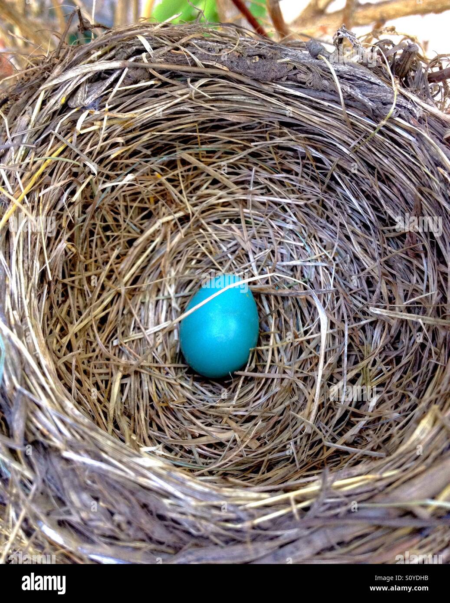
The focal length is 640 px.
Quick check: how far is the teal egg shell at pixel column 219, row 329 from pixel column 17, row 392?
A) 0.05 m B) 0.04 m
A)
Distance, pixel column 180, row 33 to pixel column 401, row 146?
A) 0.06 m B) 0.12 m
A)
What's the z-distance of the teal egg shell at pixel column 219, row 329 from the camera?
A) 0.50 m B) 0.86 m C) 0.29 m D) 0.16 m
D)
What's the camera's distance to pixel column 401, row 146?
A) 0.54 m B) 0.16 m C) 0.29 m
B)
